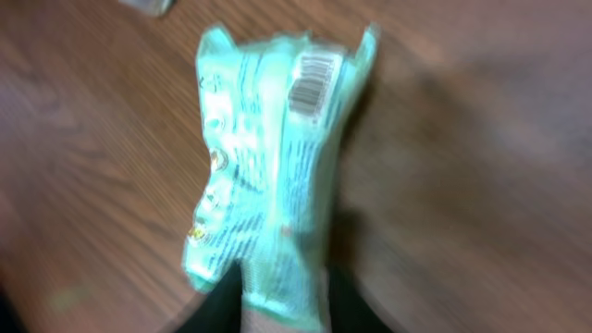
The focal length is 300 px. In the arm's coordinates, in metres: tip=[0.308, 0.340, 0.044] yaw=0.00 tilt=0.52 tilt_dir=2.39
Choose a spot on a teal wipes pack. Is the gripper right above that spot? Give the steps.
Teal wipes pack: at (282, 83)
Spot straight below the gripper: (311, 255)
Gap right in the picture ≈ -0.011 m
Gap up in the picture ≈ 0.063 m
Picture right, in the arm's axes = (cos(yaw), sin(yaw)) = (cos(0.00), sin(0.00)) = (1.000, 0.000)
Picture up, in the arm's axes = (-sin(yaw), cos(yaw)) = (0.000, 1.000)
Move = gap right × picture right + gap up × picture up = -0.011 × (1.000, 0.000) + 0.063 × (0.000, 1.000) = (-0.011, 0.063) m
New position = tip + move = (0.308, 0.340) + (-0.011, 0.063) = (0.297, 0.403) m
Length of the move = √((-0.011)² + 0.063²) = 0.064 m
Lined up (within 0.02 m)? 0.064 ≥ 0.02, so no
